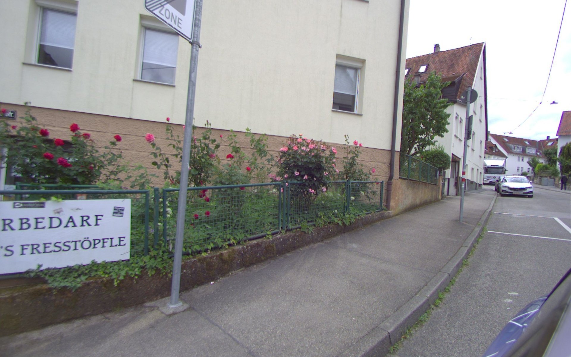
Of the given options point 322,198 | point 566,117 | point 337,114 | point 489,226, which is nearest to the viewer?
point 322,198

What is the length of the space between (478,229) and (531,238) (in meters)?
1.11

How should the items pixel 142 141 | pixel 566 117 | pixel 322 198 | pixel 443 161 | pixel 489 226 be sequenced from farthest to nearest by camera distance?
pixel 566 117 > pixel 443 161 > pixel 489 226 > pixel 142 141 > pixel 322 198

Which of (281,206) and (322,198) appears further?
(322,198)

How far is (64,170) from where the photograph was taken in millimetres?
4327

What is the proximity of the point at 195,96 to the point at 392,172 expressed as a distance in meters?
6.35

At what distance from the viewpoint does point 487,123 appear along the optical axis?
92.5 feet

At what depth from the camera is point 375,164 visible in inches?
319

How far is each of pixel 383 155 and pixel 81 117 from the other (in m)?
7.42

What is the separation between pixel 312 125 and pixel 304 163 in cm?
288

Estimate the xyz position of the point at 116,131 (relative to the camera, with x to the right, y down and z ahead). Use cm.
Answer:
(-370, -93, 659)

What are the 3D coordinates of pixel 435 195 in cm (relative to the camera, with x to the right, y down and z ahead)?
(647, 83, 1241)

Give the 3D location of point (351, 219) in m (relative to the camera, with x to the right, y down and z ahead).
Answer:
(1.44, 0.87, 6.05)

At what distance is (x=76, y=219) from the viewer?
279 centimetres

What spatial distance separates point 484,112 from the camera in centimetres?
2654

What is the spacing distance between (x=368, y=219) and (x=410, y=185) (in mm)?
3104

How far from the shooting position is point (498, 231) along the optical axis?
24.9 feet

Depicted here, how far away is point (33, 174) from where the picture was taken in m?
4.44

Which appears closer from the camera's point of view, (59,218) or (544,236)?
(59,218)

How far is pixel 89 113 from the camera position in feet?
21.3

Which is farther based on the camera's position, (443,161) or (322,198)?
(443,161)

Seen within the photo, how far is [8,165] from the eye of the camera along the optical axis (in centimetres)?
415

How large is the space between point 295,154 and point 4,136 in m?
4.27
